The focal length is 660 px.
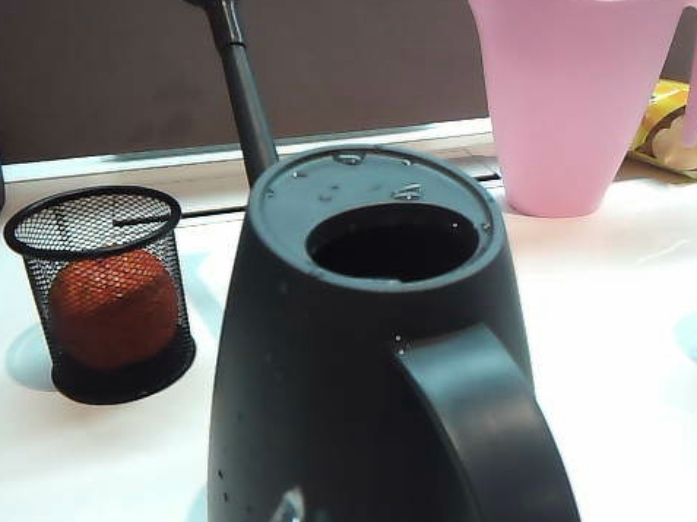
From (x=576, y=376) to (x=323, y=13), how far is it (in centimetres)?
44.2

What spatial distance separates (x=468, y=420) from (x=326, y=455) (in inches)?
1.84

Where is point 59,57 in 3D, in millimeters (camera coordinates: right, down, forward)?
(-262, -184, 616)

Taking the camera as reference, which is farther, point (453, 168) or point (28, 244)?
point (28, 244)

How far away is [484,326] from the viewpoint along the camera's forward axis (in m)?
0.18

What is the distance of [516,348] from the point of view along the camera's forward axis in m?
0.20

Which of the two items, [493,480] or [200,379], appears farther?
[200,379]

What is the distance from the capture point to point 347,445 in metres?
0.18

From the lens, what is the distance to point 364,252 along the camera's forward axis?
213mm

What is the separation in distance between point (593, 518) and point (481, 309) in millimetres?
177

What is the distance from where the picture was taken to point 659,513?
0.997 ft

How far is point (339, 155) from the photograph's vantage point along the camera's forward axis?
9.22 inches

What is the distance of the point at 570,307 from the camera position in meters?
0.46

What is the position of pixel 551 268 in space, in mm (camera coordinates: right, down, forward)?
(156, 6, 505)

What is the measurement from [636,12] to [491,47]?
0.11 metres

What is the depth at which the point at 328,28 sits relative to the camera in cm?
66.9

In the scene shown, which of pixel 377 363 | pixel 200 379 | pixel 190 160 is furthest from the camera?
pixel 190 160

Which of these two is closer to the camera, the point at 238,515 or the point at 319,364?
the point at 319,364

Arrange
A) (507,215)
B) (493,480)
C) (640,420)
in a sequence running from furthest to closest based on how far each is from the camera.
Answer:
(507,215)
(640,420)
(493,480)

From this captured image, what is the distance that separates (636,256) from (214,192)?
15.00 inches

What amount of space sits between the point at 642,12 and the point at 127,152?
484 millimetres

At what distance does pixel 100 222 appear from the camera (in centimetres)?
40.8

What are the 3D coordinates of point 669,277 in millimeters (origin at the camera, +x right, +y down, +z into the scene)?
(240, 12, 490)
